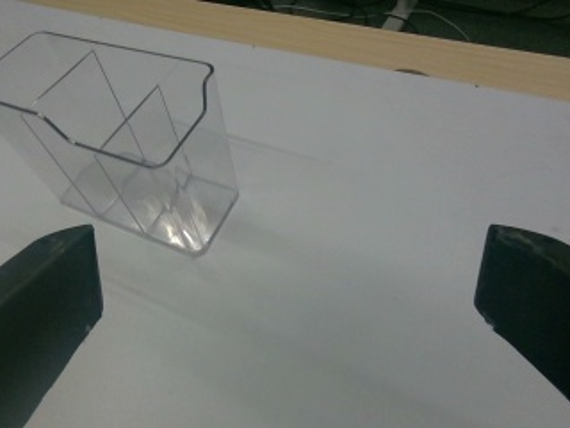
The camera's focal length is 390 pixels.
Q1. Length of the straight line joining the spot at pixel [529, 29] and the spot at pixel [75, 27]? Measure in inches. Answer in a sentence.
A1. They're about 61.9 inches apart.

Q2. please estimate depth for the spot at pixel [75, 27]
Measure in inches. Tell me briefly.
A2. About 16.4 inches.

Q3. Distance of the spot at pixel [487, 159] from the lens? Measure in inches. Answer in a sentence.
A3. The spot at pixel [487, 159] sits about 10.9 inches away.

